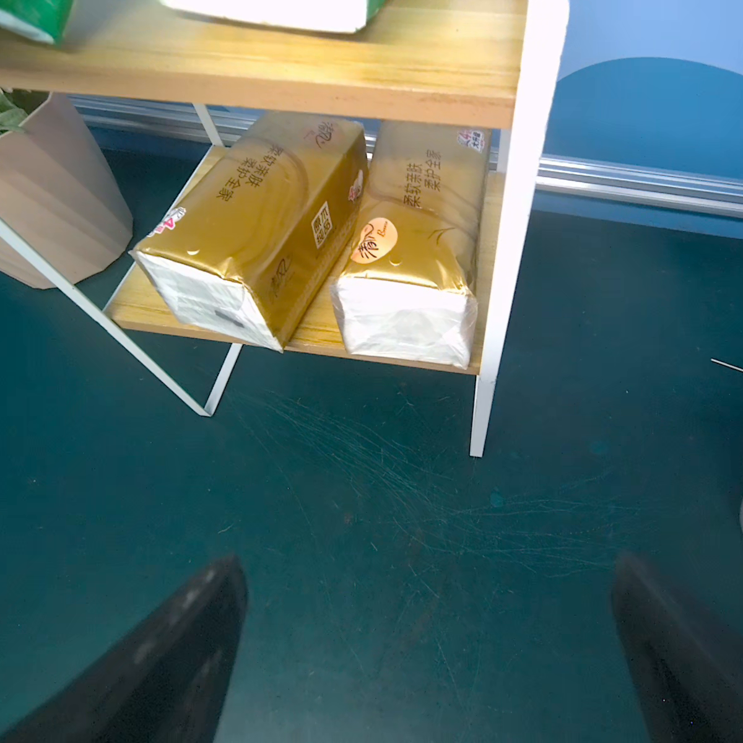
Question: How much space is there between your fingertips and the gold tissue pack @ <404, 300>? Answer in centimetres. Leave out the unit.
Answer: 16.0

